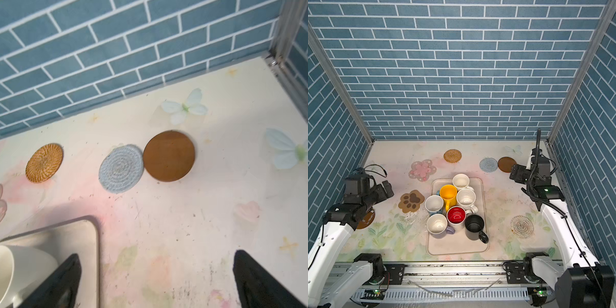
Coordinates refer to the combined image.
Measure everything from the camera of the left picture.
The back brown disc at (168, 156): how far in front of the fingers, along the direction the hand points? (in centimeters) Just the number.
27
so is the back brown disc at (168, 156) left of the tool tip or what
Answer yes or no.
no
